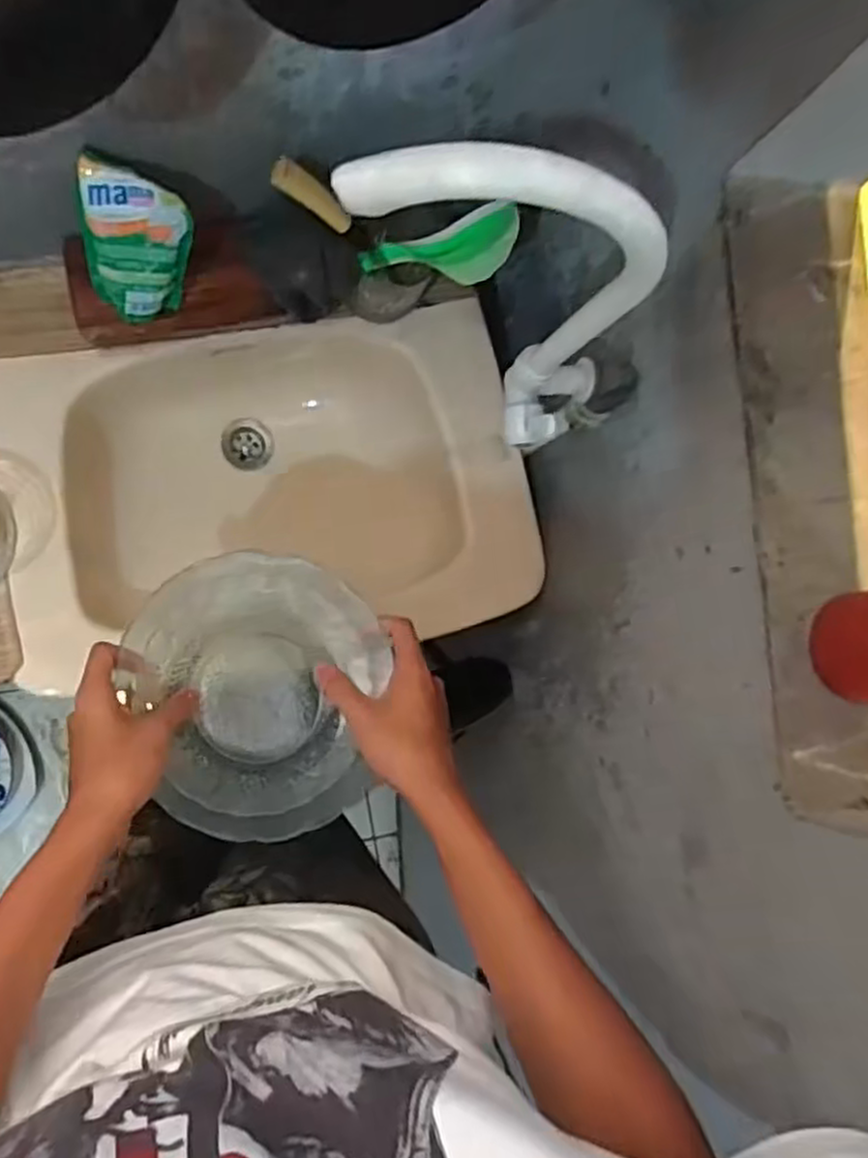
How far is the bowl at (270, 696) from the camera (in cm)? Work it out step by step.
Edge pixels: (257, 551), (257, 841)
Actual size ≈ 23.0 cm
Apparent size = 841 − 551 = 290 px
Focal length ≈ 750 px
Distance = focal length × actual size ÷ apparent size = 750 × 23.0 ÷ 290 = 59.5 cm
